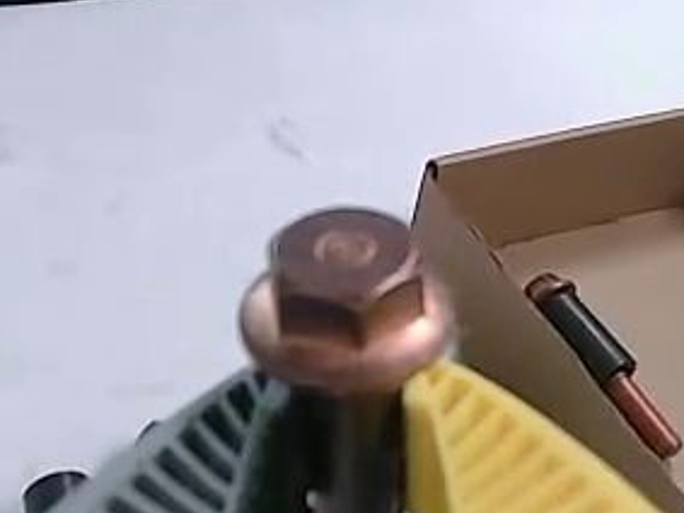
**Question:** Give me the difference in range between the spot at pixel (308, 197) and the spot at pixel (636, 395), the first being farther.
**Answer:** 83 mm behind.

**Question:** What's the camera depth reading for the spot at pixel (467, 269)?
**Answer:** About 436 mm.

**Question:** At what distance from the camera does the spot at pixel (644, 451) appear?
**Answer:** 358 mm from the camera.

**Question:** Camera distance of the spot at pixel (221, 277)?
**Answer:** Roughly 448 mm.

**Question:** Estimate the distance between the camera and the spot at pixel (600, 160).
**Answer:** About 485 mm.

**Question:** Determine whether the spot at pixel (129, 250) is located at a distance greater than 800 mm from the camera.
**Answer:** nope

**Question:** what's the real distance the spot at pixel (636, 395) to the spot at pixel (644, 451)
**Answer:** Close to 53 mm.

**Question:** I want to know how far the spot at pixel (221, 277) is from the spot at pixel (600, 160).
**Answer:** 177 mm

